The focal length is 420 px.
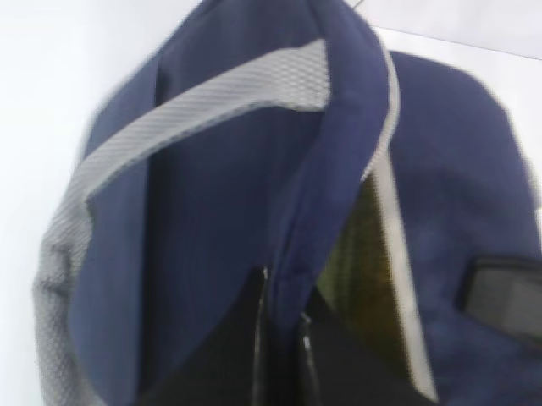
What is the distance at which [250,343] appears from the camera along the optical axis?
7.9 cm

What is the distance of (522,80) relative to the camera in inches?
24.50

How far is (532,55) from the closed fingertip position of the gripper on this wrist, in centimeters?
68.4

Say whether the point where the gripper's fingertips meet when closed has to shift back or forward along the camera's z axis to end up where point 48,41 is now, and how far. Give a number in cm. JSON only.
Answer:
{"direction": "forward", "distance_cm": 20.0}

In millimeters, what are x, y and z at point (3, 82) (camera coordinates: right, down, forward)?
(-190, -76, 298)

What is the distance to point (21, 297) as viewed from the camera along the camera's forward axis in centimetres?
27.1

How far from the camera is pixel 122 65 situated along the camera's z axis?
1.126 feet

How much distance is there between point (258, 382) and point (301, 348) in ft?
0.046

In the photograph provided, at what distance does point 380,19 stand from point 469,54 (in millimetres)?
175

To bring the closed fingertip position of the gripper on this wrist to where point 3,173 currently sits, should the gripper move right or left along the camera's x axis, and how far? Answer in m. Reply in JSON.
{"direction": "left", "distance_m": 0.183}

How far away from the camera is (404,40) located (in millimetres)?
520

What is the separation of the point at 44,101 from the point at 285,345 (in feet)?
0.965

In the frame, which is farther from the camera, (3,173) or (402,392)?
(3,173)

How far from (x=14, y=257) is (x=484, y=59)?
60.8 cm

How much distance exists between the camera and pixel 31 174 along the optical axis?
291 millimetres

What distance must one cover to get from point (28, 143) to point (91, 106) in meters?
0.053

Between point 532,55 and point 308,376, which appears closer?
point 308,376

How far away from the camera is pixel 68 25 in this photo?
33.0 cm

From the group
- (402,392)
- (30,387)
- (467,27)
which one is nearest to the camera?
(402,392)

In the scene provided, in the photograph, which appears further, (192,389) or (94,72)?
(94,72)

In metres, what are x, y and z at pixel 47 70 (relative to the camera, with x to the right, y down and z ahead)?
(-0.168, -0.089, 0.314)

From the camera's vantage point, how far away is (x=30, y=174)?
291 millimetres

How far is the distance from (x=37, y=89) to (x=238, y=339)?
300 mm

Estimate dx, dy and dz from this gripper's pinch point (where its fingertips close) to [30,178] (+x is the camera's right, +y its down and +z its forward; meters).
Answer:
(-0.168, -0.039, 0.170)

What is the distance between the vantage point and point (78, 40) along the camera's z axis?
0.331 metres

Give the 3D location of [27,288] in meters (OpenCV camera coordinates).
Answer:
(-0.159, 0.064, 0.274)

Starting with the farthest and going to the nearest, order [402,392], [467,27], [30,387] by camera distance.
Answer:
[467,27], [30,387], [402,392]
